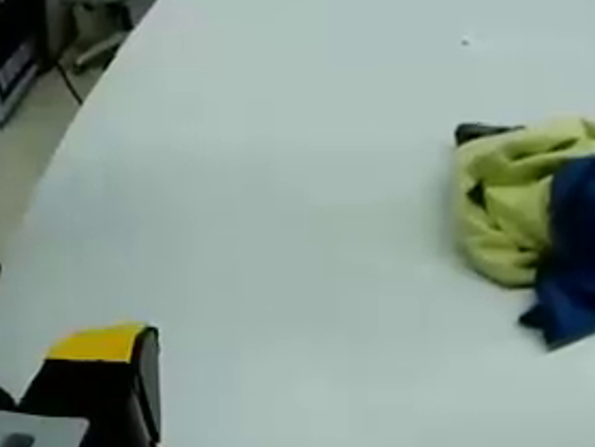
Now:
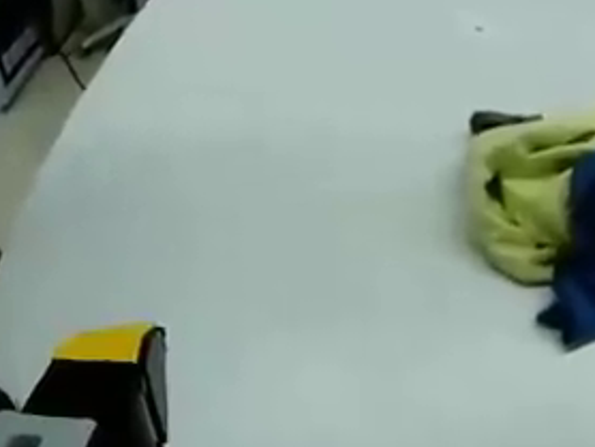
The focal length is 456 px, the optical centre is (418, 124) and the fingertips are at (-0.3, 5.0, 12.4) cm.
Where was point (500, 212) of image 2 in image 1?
[483, 218]
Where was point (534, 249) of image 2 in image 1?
[516, 252]
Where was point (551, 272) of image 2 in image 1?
[533, 275]
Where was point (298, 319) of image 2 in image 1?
[287, 324]
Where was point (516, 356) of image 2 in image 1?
[500, 357]
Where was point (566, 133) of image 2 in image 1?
[547, 142]
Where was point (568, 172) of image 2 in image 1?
[548, 178]
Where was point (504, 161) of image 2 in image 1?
[486, 169]
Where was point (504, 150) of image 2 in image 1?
[485, 159]
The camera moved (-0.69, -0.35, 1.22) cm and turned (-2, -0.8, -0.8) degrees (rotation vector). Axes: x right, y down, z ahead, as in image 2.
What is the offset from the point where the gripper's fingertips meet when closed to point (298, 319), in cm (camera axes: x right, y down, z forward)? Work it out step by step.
Match in image 1: (287, 324)
Lens distortion: too large to triangulate
Depth by eye ~ 25.3 cm
Right of the camera ~ -7.3 cm
Down from the camera ~ 11.9 cm
From the fingertips = (right, down, depth) - fingertips = (-7.3, 11.9, 25.3) - (-0.3, 5.0, 12.4) = (-7.0, 6.9, 12.9) cm
Between the fingers? no
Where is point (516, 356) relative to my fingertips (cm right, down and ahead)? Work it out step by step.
Match in image 1: (500, 357)
Lens distortion: significant, but it mostly cancels in the depth
With the camera's turn undone = (500, 357) rotated by (2, 0.8, 0.8) degrees = (502, 339)
Parallax in y = 339 - 356 = -17 px
Pixels from centre = 339 - 124 = 215 px
Depth = (focal length * move down - pixels from centre * move ahead) / parallax = (456 * (-0.35) - 215 * 1.22) / (-17) = (-159.6 - 262.3) / (-17) = -421.9 / (-17) = 24.8 cm
Right of the camera ~ 6.0 cm
Down from the camera ~ 14.2 cm
From the fingertips = (right, down, depth) - fingertips = (6.0, 14.2, 24.8) - (-0.3, 5.0, 12.4) = (6.3, 9.2, 12.4) cm
Between the fingers? no
